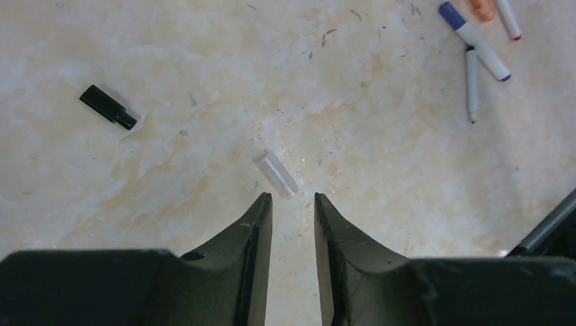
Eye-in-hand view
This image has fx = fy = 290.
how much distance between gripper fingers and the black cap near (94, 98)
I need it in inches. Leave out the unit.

6

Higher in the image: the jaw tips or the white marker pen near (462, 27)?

the white marker pen near (462, 27)

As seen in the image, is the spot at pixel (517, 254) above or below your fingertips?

below

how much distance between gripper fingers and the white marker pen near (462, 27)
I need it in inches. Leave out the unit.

12

